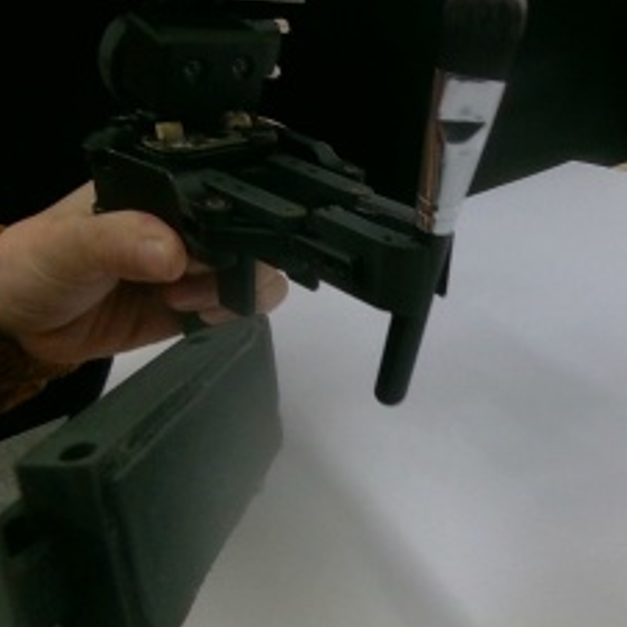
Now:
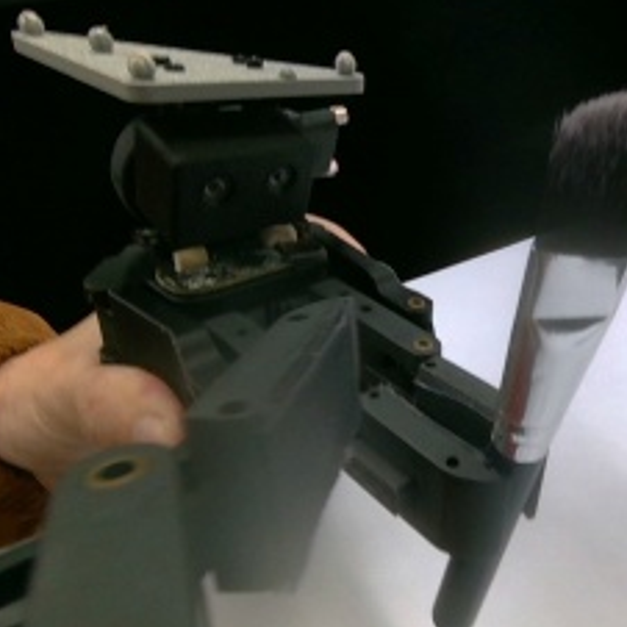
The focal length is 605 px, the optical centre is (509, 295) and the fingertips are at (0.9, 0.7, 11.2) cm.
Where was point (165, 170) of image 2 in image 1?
[154, 49]
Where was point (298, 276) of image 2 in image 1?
[255, 149]
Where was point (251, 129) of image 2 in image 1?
[218, 25]
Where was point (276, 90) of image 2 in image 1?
out of view
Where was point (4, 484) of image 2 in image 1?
out of view
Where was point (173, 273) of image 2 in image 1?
[156, 139]
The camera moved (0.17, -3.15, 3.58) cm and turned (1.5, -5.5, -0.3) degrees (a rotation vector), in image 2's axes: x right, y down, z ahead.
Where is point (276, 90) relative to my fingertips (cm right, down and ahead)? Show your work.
Same point in image 1: out of view, so can't triangulate
Estimated depth ≈ 15.6 cm
Right of the camera = (x - centre x) * depth / focal length = (276 - 509) * 15.6 / 605 = -6.0 cm
Down from the camera = (y - centre y) * depth / focal length = (90 - 295) * 15.6 / 605 = -5.3 cm
From the fingertips = (right, down, depth) - fingertips = (-6.0, -5.3, 15.6) - (0.9, 0.7, 11.2) = (-6.9, -6.0, 4.4) cm
Would the fingertips close on that exact spot? no
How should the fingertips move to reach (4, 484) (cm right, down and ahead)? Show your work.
Same point in image 1: out of view, so can't triangulate
Estimated depth ≈ 20.5 cm
Right of the camera ≈ -17.3 cm
Down from the camera ≈ 6.5 cm
From the fingertips = (right, down, depth) - fingertips = (-17.3, 6.5, 20.5) - (0.9, 0.7, 11.2) = (-18.2, 5.8, 9.3) cm
Would the fingertips close on that exact spot? no
